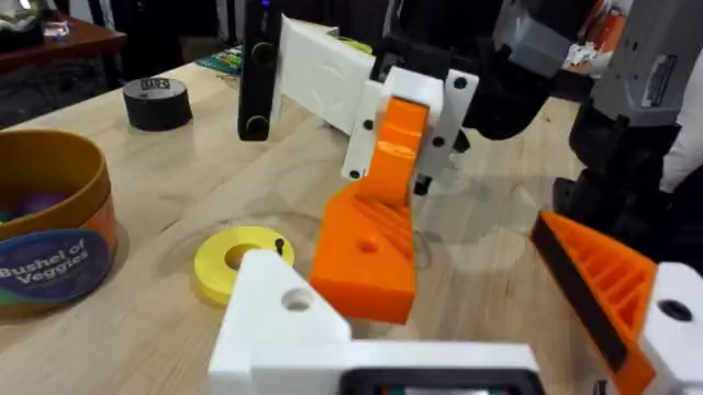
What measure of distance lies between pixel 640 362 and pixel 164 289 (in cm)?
33.7

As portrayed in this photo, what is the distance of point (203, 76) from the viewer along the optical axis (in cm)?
76.4

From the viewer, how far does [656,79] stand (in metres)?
0.344

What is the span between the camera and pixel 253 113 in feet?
1.143

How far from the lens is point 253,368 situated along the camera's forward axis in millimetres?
97

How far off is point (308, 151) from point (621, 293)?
0.459m

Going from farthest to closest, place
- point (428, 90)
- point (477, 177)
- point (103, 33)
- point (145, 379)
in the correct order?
point (103, 33) → point (477, 177) → point (145, 379) → point (428, 90)

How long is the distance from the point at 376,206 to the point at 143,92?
0.520 meters

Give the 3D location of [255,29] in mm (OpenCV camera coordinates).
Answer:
(-72, -134, 310)

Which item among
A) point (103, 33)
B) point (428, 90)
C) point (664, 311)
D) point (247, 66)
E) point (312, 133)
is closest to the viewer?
point (664, 311)

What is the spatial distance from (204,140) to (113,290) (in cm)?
27.5

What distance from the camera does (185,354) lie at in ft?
0.989

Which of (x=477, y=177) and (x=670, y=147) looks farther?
(x=477, y=177)

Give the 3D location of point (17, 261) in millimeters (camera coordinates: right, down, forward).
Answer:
(-225, 41, 271)

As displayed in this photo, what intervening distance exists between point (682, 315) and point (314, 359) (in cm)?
13.4

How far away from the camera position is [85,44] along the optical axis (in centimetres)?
116.6

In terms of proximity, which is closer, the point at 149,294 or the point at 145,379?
the point at 145,379

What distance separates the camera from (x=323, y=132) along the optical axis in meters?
0.627

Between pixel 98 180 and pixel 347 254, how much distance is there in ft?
0.797

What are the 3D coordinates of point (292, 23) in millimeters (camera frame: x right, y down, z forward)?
(-42, -136, 304)

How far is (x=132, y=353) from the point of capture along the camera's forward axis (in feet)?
0.977

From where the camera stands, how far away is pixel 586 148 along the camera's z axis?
16.46 inches

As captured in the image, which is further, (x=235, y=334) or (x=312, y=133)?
(x=312, y=133)
